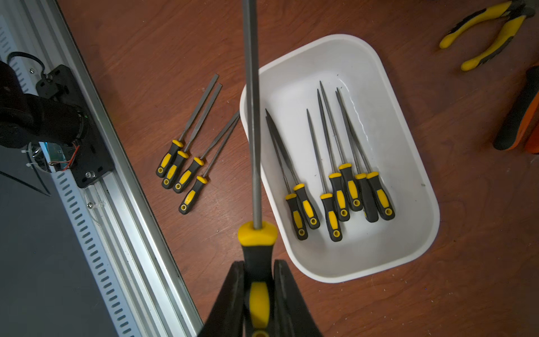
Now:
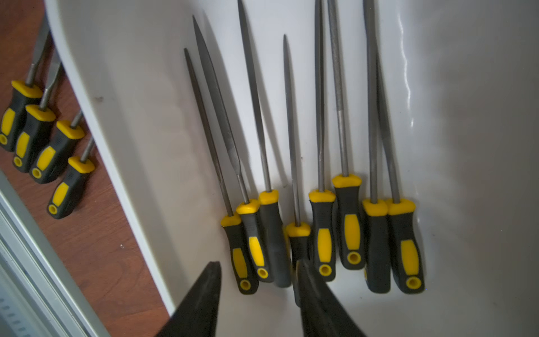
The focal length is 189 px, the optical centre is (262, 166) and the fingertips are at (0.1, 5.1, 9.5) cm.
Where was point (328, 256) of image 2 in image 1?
[344, 204]
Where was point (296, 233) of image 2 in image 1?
[326, 196]
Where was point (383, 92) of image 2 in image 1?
[352, 126]
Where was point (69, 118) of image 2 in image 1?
[197, 156]
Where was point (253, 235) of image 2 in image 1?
[304, 200]
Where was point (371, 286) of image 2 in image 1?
[369, 218]
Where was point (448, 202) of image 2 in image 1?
[392, 167]
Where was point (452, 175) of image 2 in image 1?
[390, 155]
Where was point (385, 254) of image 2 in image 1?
[371, 198]
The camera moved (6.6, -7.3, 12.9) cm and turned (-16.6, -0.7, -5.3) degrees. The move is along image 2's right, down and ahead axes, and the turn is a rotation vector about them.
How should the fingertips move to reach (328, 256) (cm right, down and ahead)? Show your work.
In image 1: (344, 204)
Lens distortion: small
With the camera's turn undone = (344, 204) rotated by (16.6, 0.7, 5.3) degrees = (344, 156)
Shift in y = 156 - 256 = -100 px
Pixels from centre = 156 - 166 = -10 px
Depth = (focal length × move down - pixels from centre × move ahead) / shift = (189 × (-7.3) - (-10) × 12.9) / (-100) = (-1379.7 - (-129)) / (-100) = -1250.7 / (-100) = 12.5 cm
Right of the camera ≈ 4.4 cm
Down from the camera ≈ 5.6 cm
From the fingertips = (right, down, depth) - fingertips = (4.4, 5.6, 12.5) - (0.1, 5.1, 9.5) = (4.3, 0.5, 3.0) cm
Between the fingers? no
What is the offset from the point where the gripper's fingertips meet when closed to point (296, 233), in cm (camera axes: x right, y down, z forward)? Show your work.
In image 1: (326, 196)
Lens distortion: small
With the camera's turn undone = (326, 196) rotated by (16.6, 0.7, 5.3) degrees = (328, 147)
Shift in y = 147 - 233 = -86 px
Pixels from centre = 147 - 166 = -19 px
Depth = (focal length × move down - pixels from centre × move ahead) / shift = (189 × (-7.3) - (-19) × 12.9) / (-86) = (-1379.7 - (-245.1)) / (-86) = -1134.6 / (-86) = 13.2 cm
Right of the camera ≈ 2.4 cm
Down from the camera ≈ 4.4 cm
From the fingertips = (right, down, depth) - fingertips = (2.4, 4.4, 13.2) - (0.1, 5.1, 9.5) = (2.3, -0.7, 3.7) cm
Between the fingers? no
